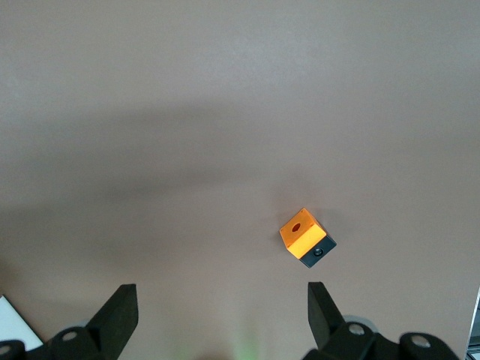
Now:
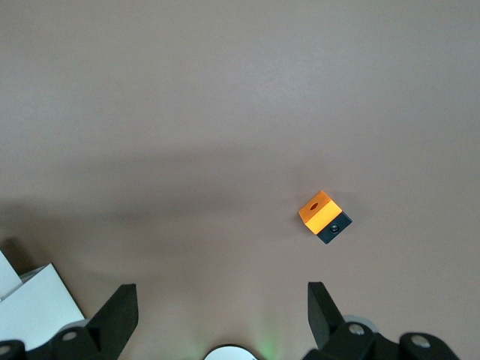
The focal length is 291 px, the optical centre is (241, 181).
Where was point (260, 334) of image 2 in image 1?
[240, 350]
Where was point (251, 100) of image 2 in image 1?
[226, 113]
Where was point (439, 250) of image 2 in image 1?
[421, 262]
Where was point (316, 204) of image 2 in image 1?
[299, 225]
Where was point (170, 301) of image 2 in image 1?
[144, 324]
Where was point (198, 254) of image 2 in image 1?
[172, 277]
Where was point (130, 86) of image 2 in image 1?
[82, 96]
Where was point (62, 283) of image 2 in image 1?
[19, 314]
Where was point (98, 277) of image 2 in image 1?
[61, 305]
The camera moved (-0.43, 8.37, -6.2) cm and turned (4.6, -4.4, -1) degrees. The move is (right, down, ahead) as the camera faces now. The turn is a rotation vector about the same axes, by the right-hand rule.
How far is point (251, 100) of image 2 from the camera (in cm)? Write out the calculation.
In image 1: (226, 113)
Lens distortion: small
Corrected for the turn = (226, 113) rotated by (-4.6, 4.4, 1) degrees = (249, 137)
Shift in y = 137 - 100 = 37 px
Pixels from centre = 137 - 181 = -44 px
Depth = (focal length * move down - pixels from centre * move ahead) / shift = (291 * 8.37 - (-44) * (-6.2)) / 37 = (2435.67 - 272.8) / 37 = 2162.87 / 37 = 58.5 cm
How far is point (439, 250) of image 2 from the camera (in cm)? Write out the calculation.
In image 1: (421, 262)
Lens distortion: small
Corrected for the turn = (421, 262) rotated by (-4.6, 4.4, 1) degrees = (457, 297)
Shift in y = 297 - 250 = 47 px
Pixels from centre = 297 - 181 = 116 px
Depth = (focal length * move down - pixels from centre * move ahead) / shift = (291 * 8.37 - 116 * (-6.2)) / 47 = (2435.67 - (-719.2)) / 47 = 3154.87 / 47 = 67.1 cm
